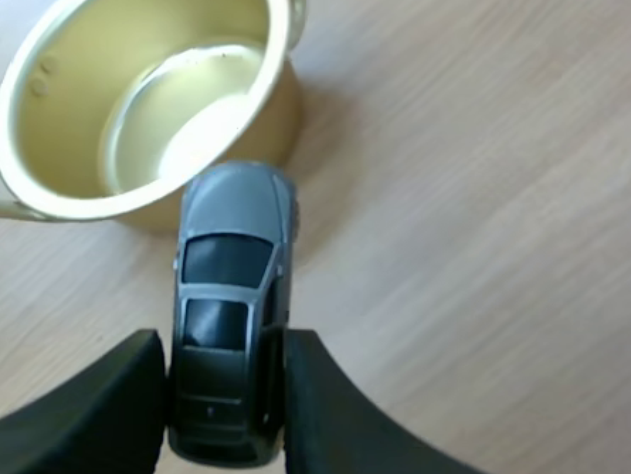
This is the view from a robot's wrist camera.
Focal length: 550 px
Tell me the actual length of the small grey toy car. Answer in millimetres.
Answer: 63mm
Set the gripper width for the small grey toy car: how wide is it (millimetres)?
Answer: 24mm
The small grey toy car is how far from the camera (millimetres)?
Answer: 115mm
